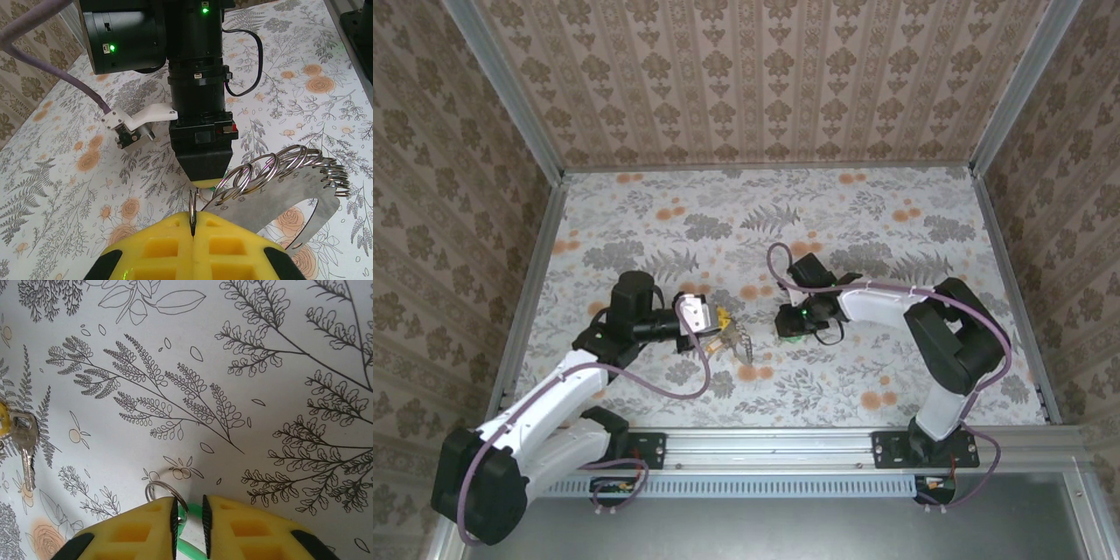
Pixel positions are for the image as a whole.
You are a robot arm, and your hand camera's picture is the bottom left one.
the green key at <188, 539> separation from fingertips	2.2 centimetres.
